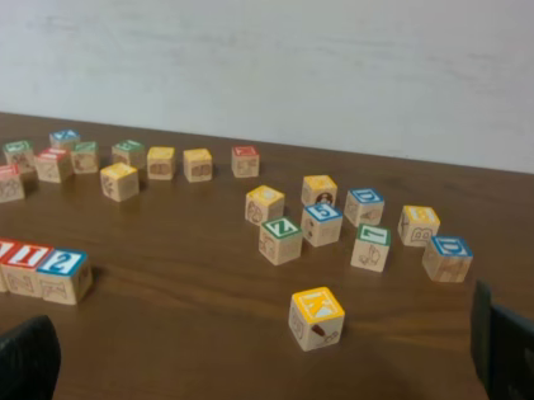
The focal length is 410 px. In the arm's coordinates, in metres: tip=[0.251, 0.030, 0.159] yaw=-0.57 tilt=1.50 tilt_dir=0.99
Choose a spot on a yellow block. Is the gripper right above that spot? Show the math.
Yellow block: at (319, 306)
Going straight down, the gripper lands: below the image
Offset right in the image ≈ 0.051 m
Offset up in the image ≈ 0.158 m
Image right, in the arm's axes = (cos(yaw), sin(yaw)) = (cos(-0.57), sin(-0.57)) = (0.842, -0.540)
Image up, in the arm's axes = (-sin(yaw), cos(yaw)) = (0.540, 0.842)
Move = offset right × image right + offset up × image up = 0.051 × (0.842, -0.540) + 0.158 × (0.540, 0.842) = (0.128, 0.105) m
Target = tip + move = (0.251, 0.030) + (0.128, 0.105) = (0.379, 0.135) m
Distance to move = √(0.128² + 0.105²) = 0.166 m
Lined up (within 0.02 m)? 0.166 ≥ 0.02, so no
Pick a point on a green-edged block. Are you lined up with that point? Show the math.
Green-edged block: at (372, 234)
Going straight down, the gripper lands: below the image
Offset right in the image ≈ 0.112 m
Offset up in the image ≈ 0.253 m
Image right, in the arm's axes = (cos(yaw), sin(yaw)) = (cos(-0.57), sin(-0.57)) = (0.842, -0.540)
Image up, in the arm's axes = (-sin(yaw), cos(yaw)) = (0.540, 0.842)
Move = offset right × image right + offset up × image up = 0.112 × (0.842, -0.540) + 0.253 × (0.540, 0.842) = (0.231, 0.153) m
Target = tip + move = (0.251, 0.030) + (0.231, 0.153) = (0.482, 0.183) m
Distance to move = √(0.231² + 0.153²) = 0.277 m
Lined up (within 0.02 m)? 0.277 ≥ 0.02, so no
